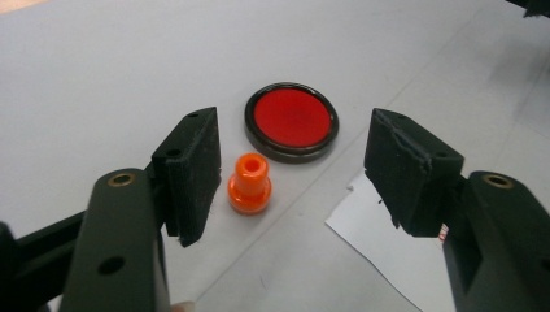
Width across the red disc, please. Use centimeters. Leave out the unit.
5.5
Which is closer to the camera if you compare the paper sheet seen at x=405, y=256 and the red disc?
paper sheet
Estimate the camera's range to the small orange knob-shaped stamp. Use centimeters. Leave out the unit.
14.6
